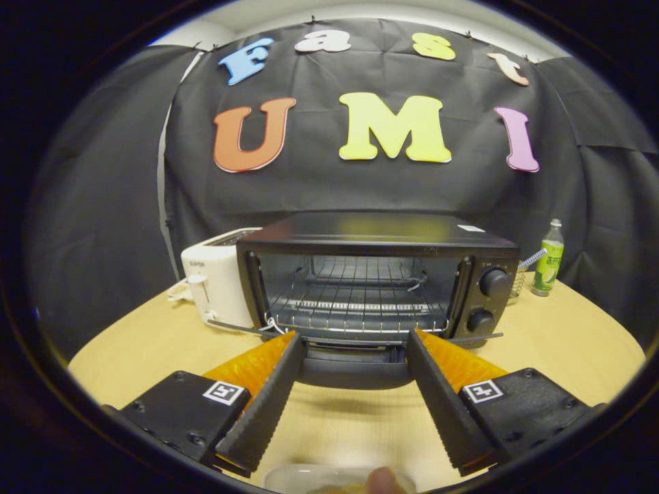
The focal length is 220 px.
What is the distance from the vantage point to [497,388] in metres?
0.049

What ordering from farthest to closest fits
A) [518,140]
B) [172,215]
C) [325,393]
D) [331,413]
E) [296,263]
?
[172,215] → [518,140] → [296,263] → [325,393] → [331,413]

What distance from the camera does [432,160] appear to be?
1.882 feet

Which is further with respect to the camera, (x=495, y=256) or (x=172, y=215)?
(x=172, y=215)

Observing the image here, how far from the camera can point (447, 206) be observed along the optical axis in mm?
594

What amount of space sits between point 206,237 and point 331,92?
72.6 cm

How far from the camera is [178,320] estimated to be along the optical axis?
13.84 inches

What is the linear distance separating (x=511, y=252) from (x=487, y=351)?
0.605ft

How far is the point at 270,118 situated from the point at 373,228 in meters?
0.614

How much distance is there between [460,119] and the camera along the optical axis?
522mm

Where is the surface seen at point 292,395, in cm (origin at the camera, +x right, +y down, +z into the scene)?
(-5.2, 20.3, 20.3)

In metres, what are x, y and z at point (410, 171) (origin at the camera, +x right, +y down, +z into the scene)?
(0.234, -0.262, 0.591)

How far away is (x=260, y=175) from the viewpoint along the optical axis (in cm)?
63.9

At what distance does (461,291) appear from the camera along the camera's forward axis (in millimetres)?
214

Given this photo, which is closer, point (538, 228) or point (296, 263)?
point (296, 263)

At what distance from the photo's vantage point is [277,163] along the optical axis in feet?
2.056

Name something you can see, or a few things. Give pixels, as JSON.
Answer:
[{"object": "wooden bench", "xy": [570, 343]}, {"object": "clear container", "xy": [340, 478]}]

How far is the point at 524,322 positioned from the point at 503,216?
48.0cm
